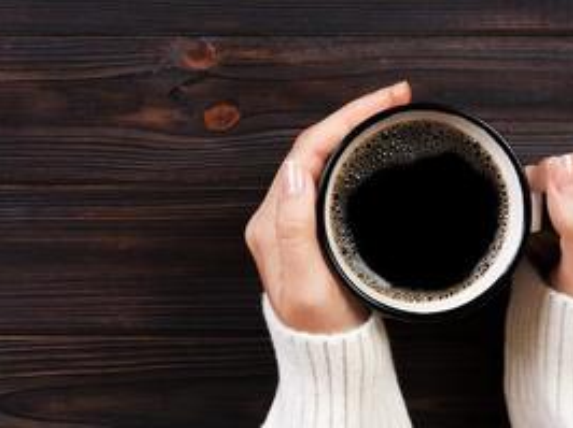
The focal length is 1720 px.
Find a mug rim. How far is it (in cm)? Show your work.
Position in the image: (341, 269)
Edges: (367, 119), (474, 310)
Span in the image = sqrt((474 - 367)^2 + (310 - 119)^2) = 219 px
Actual span: about 9.0 cm
Depth = focal length * actual span / span in the image = 1720 * 9.0 / 219 = 70.7 cm
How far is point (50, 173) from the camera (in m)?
0.807
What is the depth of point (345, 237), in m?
0.726
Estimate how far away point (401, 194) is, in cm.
73.1
